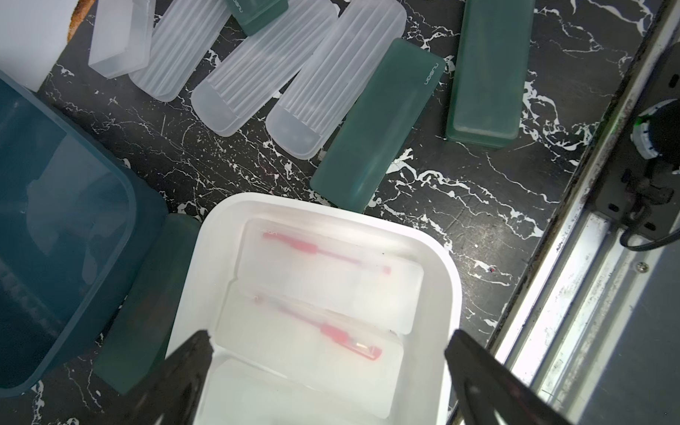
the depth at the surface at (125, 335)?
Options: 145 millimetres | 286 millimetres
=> 286 millimetres
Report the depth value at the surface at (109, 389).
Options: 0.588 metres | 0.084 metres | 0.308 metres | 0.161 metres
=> 0.308 metres
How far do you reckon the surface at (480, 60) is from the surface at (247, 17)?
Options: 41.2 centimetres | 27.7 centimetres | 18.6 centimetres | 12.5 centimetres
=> 27.7 centimetres
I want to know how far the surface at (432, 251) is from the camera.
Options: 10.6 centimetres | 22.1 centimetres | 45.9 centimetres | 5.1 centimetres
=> 22.1 centimetres
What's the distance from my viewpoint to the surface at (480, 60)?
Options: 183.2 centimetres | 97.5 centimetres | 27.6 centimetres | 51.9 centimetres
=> 27.6 centimetres
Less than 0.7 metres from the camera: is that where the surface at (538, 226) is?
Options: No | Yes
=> Yes
